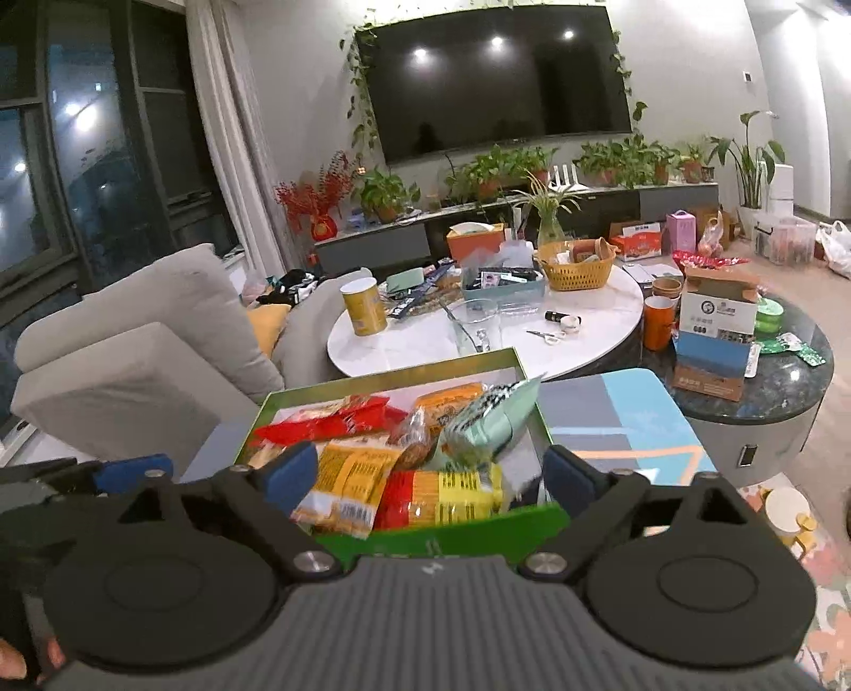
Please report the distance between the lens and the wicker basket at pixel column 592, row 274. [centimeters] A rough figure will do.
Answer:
83 centimeters.
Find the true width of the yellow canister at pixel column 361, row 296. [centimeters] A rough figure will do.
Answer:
8 centimeters.
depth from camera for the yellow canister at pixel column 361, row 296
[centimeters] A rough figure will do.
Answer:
86 centimeters.
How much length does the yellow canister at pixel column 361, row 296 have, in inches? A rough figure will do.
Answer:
5 inches.
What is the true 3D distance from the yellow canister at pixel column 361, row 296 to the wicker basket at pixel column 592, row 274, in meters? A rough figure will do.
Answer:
0.52 meters.
